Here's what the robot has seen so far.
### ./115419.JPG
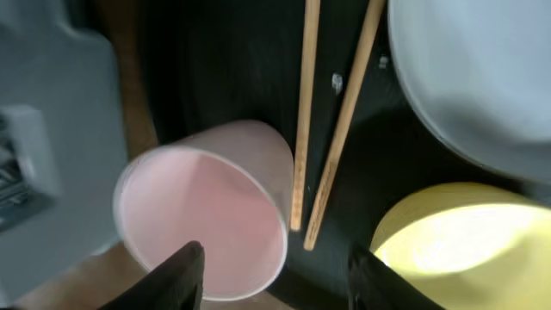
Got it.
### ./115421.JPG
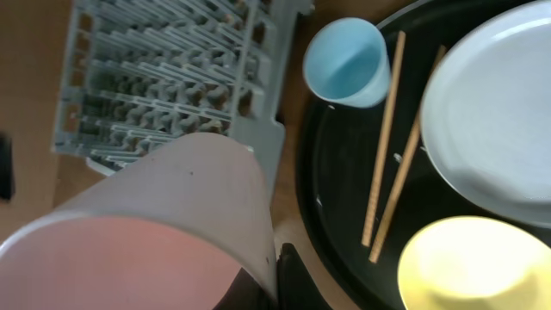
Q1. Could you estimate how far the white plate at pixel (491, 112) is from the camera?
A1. approx. 0.262 meters

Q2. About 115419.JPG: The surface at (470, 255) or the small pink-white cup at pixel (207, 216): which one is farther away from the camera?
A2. the surface at (470, 255)

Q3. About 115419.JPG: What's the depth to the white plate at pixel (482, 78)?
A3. approx. 0.145 meters

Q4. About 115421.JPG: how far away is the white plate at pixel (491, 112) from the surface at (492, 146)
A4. approx. 0.033 meters

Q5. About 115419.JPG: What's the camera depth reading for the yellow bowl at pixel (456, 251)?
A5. approx. 0.182 meters

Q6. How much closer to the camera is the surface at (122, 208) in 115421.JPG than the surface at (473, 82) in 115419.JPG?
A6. 0.084 meters

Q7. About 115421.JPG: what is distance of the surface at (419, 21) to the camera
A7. approx. 0.297 meters

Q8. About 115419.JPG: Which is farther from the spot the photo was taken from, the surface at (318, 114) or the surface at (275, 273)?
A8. the surface at (318, 114)

